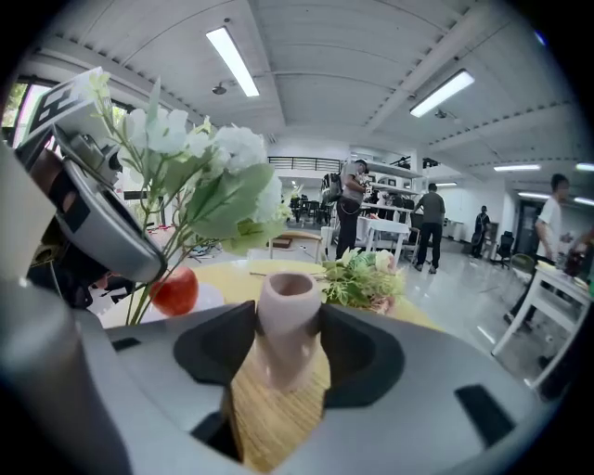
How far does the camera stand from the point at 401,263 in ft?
7.005

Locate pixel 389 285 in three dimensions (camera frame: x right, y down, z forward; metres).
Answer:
(0.136, 0.067, 0.165)

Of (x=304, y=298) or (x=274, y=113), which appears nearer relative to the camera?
(x=304, y=298)

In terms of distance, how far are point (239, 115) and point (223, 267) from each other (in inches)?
138.87

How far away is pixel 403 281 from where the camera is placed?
16.1cm

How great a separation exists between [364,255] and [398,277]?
68 mm

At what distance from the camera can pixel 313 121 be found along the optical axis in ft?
8.438

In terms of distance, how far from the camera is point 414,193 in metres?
2.438

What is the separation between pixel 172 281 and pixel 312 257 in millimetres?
2254

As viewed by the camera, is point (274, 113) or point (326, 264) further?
point (274, 113)

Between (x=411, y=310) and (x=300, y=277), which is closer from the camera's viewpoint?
(x=300, y=277)

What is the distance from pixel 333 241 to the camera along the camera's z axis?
10.212 feet

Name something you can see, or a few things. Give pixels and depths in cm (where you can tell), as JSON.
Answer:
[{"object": "vase", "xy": [290, 326], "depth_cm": 8.0}, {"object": "table", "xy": [414, 316]}]

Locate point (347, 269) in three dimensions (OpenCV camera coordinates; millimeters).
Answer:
(88, 51, 206)

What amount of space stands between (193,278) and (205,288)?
6.5 cm

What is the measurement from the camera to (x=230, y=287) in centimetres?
27.0

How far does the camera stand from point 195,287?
18.2cm

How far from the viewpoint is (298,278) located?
10.3 cm
